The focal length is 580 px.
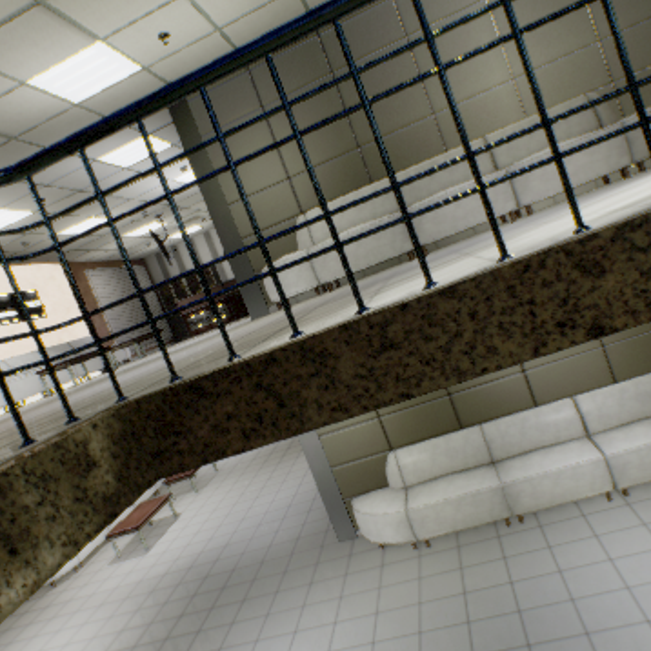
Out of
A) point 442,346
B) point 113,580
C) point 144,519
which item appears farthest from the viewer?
point 144,519

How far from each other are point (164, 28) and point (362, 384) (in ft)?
19.2

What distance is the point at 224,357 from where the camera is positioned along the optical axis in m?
2.51

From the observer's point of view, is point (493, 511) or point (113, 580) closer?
point (493, 511)

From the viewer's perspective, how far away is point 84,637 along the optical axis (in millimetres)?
8348

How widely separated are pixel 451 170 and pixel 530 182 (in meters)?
1.07

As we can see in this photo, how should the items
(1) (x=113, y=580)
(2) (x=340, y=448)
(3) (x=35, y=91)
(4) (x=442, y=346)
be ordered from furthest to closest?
(1) (x=113, y=580) → (2) (x=340, y=448) → (3) (x=35, y=91) → (4) (x=442, y=346)

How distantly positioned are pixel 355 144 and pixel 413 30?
4.94 ft

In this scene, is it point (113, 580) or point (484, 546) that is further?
point (113, 580)

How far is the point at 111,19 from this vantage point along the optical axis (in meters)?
5.75

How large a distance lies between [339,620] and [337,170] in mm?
5575

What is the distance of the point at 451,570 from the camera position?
6738mm

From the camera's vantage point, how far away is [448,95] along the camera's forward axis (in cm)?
191

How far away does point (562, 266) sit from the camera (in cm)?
175

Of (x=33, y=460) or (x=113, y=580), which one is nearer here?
(x=33, y=460)

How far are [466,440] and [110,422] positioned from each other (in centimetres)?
662

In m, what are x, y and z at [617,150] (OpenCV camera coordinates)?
(3.10, -1.86, 6.49)

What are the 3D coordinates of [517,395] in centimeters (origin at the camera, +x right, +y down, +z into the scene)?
(253, 95, 784)

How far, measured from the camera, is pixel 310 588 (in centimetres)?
746

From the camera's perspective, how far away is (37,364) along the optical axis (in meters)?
2.03

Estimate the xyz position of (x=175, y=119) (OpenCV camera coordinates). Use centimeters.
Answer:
(-208, -281, 802)

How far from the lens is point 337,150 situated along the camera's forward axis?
778cm

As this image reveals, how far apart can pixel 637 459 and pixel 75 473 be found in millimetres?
6872
